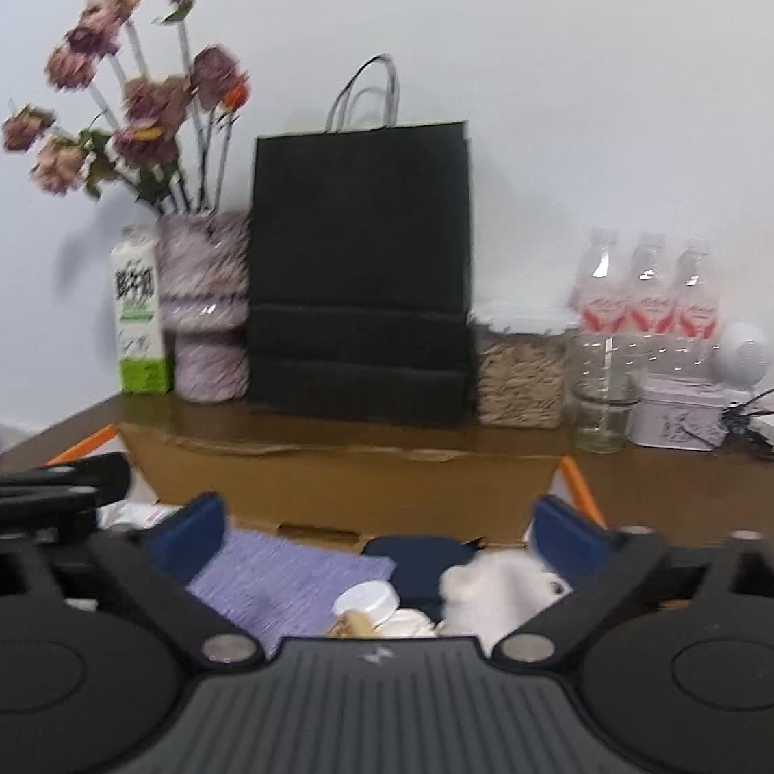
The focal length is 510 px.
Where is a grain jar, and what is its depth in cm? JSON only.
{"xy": [521, 371], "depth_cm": 52.5}
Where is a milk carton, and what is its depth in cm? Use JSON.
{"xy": [141, 323], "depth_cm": 63.3}
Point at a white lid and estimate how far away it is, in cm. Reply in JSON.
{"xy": [367, 600], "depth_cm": 21.4}
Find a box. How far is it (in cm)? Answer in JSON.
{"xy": [346, 480], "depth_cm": 32.7}
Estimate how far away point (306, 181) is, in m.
0.528
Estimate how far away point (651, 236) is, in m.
0.534
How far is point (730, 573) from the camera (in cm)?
6.7
